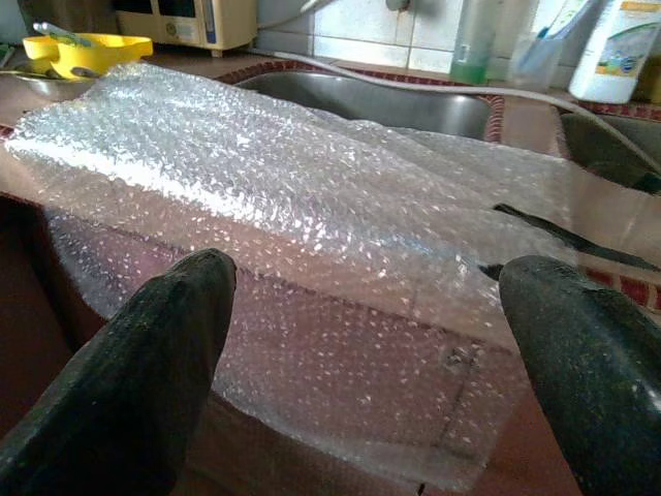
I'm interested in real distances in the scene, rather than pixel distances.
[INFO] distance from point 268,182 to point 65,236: 26.6cm.
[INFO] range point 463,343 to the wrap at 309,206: 13.9cm.
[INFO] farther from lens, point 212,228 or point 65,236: Point 65,236.
